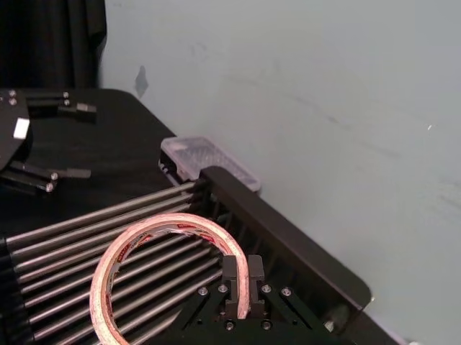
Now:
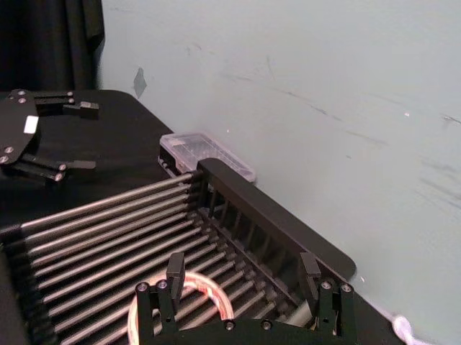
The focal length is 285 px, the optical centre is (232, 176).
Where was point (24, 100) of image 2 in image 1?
[15, 101]
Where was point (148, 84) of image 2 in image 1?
[150, 84]
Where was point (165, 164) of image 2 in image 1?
[166, 169]
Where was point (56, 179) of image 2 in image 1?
[47, 189]
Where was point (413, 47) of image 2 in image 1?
[438, 54]
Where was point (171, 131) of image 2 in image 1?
[173, 134]
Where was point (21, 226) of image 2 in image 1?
[6, 241]
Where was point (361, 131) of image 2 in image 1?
[377, 142]
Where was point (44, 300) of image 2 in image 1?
[30, 320]
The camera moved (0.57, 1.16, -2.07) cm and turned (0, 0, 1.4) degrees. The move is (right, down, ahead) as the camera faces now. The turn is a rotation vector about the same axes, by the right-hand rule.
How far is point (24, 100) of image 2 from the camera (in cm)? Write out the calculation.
Same point in image 1: (15, 101)
Lens distortion: small
With the camera's turn undone = (15, 101) rotated by (0, 0, -1.4) degrees = (13, 106)
Disparity in x = 13 - 24 = -11 px
Pixels from centre = 13 - 232 = -219 px
Depth = (focal length × move right - pixels from centre × move ahead) / disparity = (285 × 0.57 - (-219) × (-2.07)) / (-11) = (162.45 - 453.33) / (-11) = -290.88 / (-11) = 26.4 cm
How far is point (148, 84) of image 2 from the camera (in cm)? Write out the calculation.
Same point in image 1: (150, 84)
Lens distortion: small
With the camera's turn undone = (150, 84) rotated by (0, 0, -1.4) degrees = (148, 86)
Disparity in y = 86 - 84 = 2 px, too small to triangulate
Estimated depth ≈ 67.3 cm
